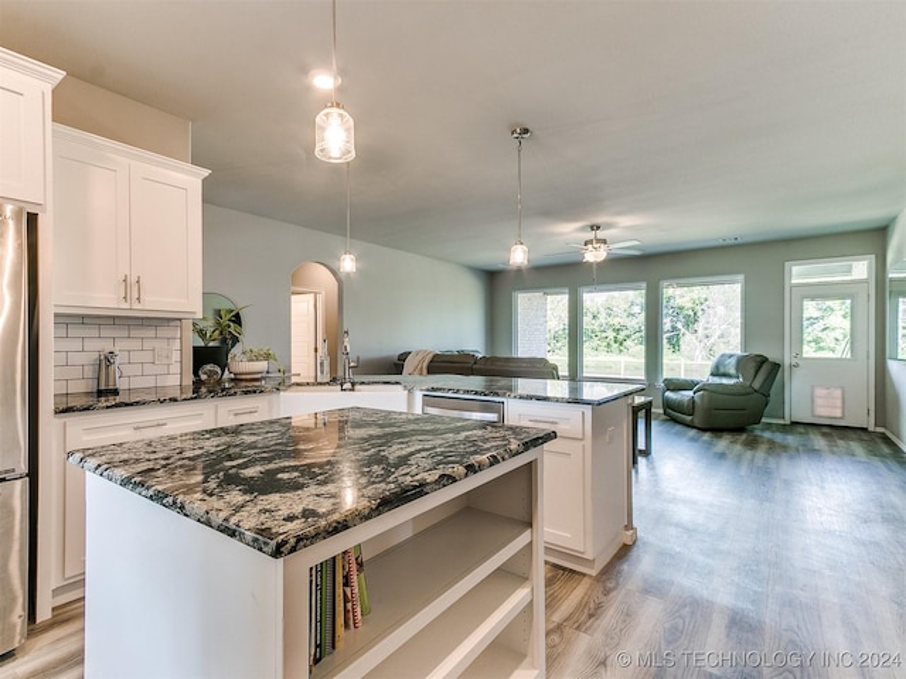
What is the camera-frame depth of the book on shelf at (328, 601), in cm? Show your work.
Opposite edges: (328, 559), (327, 655)
Real size parallel to the image plane ≈ 18.7 cm
Size in pixels = √((328 - 327)² + (655 - 559)²) = 96 px
Focal length ≈ 440 px
Depth = focal length × real size / size in pixels = 440 × 18.7 / 96 = 85.7 cm
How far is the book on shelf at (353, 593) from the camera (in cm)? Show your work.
Opposite edges: (348, 549), (355, 628)
Real size parallel to the image plane ≈ 16.8 cm
Size in pixels = √((355 - 348)² + (628 - 549)²) = 79 px
Depth = focal length × real size / size in pixels = 440 × 16.8 / 79 = 93.6 cm
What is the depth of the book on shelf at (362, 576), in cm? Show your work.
Opposite edges: (357, 545), (366, 615)
Real size parallel to the image plane ≈ 15.6 cm
Size in pixels = √((366 - 357)² + (615 - 545)²) = 71 px
Depth = focal length × real size / size in pixels = 440 × 15.6 / 71 = 96.7 cm
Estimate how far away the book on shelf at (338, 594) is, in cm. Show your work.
Opposite edges: (340, 554), (338, 647)
Real size parallel to the image plane ≈ 18.8 cm
Size in pixels = √((340 - 338)² + (647 - 554)²) = 93 px
Depth = focal length × real size / size in pixels = 440 × 18.8 / 93 = 88.9 cm
